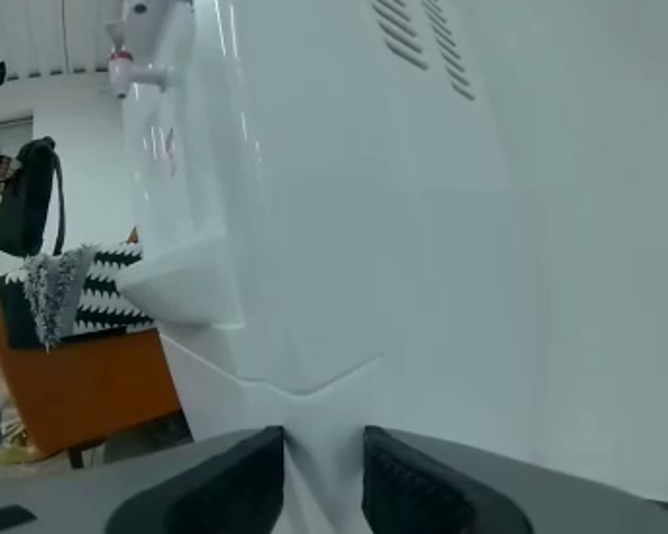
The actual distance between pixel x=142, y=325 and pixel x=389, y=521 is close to 634mm.
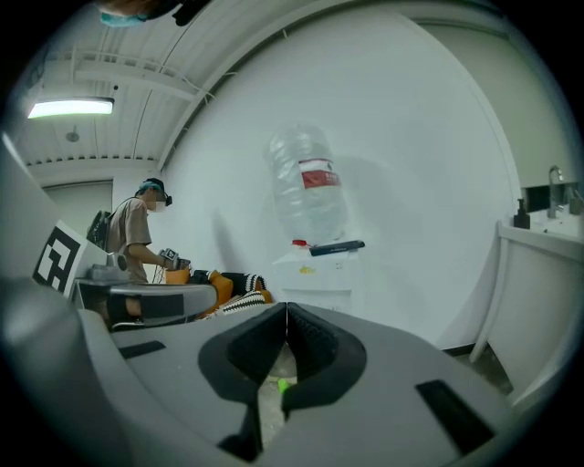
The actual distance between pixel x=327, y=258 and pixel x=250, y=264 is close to 802mm.
